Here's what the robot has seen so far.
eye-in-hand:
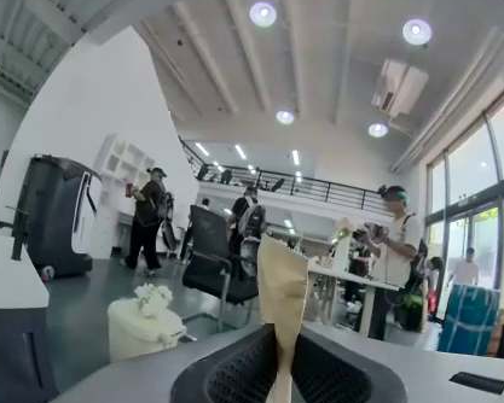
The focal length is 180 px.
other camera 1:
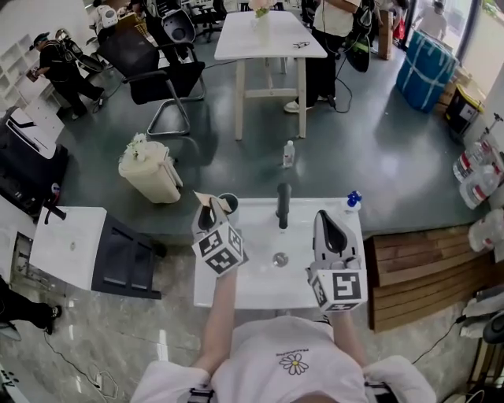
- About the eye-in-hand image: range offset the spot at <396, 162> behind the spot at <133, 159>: 173 cm
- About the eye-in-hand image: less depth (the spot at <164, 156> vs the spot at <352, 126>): the spot at <164, 156>
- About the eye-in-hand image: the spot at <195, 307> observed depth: 164 cm
